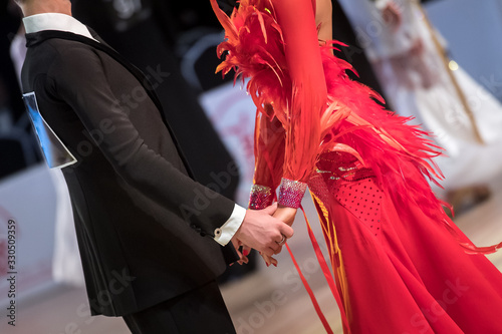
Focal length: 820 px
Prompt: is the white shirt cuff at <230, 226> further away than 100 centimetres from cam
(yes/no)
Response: Yes

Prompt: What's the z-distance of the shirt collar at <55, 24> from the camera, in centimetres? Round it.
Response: I'd say 192 centimetres.

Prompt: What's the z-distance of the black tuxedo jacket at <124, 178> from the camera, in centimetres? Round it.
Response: 186 centimetres or so.

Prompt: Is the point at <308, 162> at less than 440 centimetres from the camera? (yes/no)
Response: Yes

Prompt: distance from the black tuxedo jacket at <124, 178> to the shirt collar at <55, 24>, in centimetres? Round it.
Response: Straight line: 40 centimetres.

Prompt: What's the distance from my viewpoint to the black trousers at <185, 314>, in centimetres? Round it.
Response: 192 centimetres.

